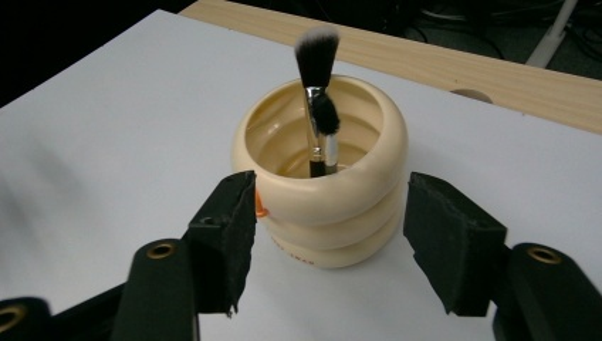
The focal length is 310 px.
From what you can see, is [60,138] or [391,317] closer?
[391,317]

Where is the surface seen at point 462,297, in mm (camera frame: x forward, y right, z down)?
(73, 39, 30)

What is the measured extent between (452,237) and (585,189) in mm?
215

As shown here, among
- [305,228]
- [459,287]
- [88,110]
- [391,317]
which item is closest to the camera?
[459,287]

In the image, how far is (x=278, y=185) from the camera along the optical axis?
5.96 inches

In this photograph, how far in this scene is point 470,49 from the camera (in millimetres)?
1313

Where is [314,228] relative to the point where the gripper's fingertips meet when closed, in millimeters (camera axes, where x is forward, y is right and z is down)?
(55, -1, 22)

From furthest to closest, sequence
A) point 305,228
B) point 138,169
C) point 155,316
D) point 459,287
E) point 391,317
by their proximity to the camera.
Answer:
point 138,169
point 391,317
point 305,228
point 459,287
point 155,316

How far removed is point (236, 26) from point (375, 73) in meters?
0.288

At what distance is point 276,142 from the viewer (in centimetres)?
22.1

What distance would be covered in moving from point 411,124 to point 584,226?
14.1 centimetres

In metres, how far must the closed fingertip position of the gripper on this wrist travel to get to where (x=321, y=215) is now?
0.044

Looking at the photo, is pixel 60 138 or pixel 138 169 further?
pixel 60 138

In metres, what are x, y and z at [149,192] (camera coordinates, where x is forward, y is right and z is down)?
(0.297, -0.145, 0.020)

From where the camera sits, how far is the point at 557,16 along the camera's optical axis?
3.814 ft

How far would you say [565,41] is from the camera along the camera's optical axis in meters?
1.207

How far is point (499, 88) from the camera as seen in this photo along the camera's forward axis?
0.313m

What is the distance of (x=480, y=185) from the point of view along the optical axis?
232 millimetres

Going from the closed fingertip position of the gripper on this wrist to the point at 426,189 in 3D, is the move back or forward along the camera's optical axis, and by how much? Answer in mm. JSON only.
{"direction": "back", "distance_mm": 24}

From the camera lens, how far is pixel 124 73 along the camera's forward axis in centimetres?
44.7

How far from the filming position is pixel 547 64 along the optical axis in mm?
1143

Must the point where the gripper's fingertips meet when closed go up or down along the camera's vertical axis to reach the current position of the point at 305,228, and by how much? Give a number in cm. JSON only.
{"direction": "down", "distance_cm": 2.3}

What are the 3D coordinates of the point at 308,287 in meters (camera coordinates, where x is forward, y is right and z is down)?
(0.212, 0.006, 0.080)

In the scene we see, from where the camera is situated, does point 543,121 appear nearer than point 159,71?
Yes

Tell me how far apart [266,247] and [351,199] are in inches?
4.35

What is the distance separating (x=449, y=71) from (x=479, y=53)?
46.18 inches

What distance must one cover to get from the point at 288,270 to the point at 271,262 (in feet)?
0.050
